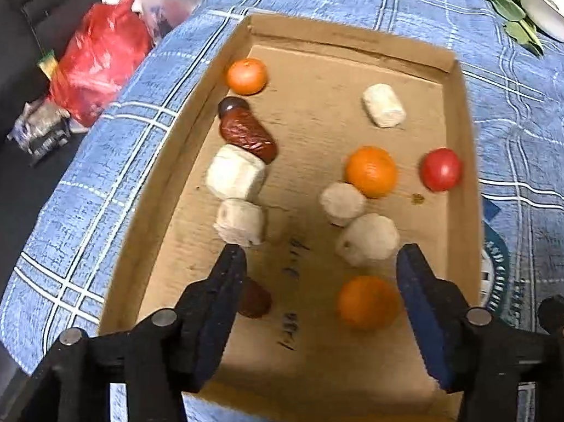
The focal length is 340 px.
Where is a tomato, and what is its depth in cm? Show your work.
Location: (440, 166)
Edges: (429, 152), (452, 187)
Span in pixels = √((452 - 429)² + (187 - 152)²) = 42 px
Actual span ≈ 3.1 cm
Depth = focal length × actual span / span in pixels = 340 × 3.1 / 42 = 25.1 cm
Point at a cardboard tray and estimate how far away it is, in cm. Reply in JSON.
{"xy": [297, 365], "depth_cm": 17.1}
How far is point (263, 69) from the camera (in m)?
0.268
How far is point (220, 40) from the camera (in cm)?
31.1
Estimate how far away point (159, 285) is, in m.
0.185
